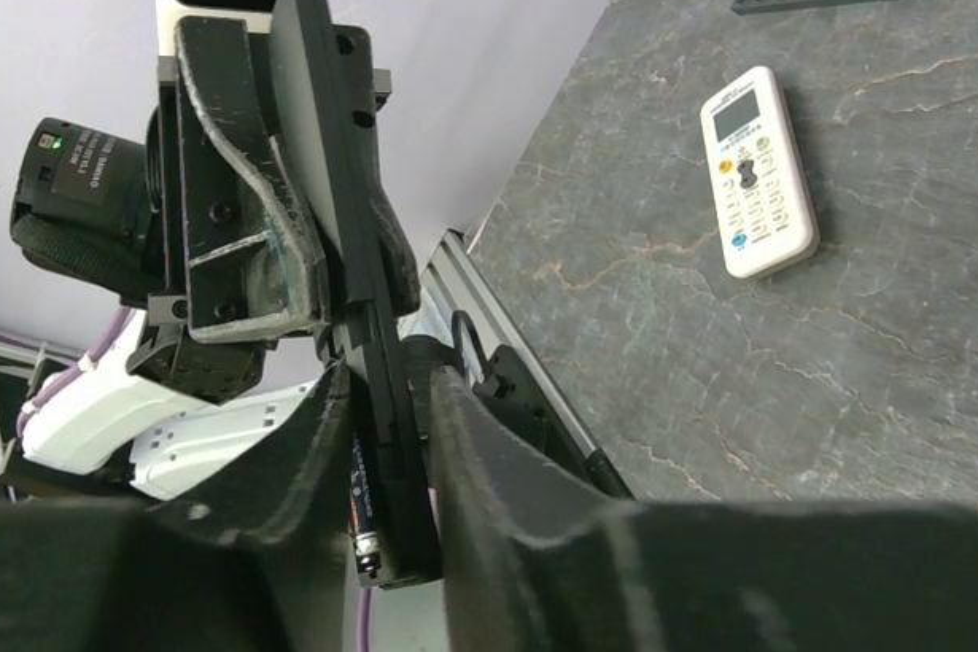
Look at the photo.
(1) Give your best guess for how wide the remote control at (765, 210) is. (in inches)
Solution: That'd be about 1.9 inches.
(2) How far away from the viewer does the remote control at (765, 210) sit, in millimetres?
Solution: Estimated at 374 millimetres.
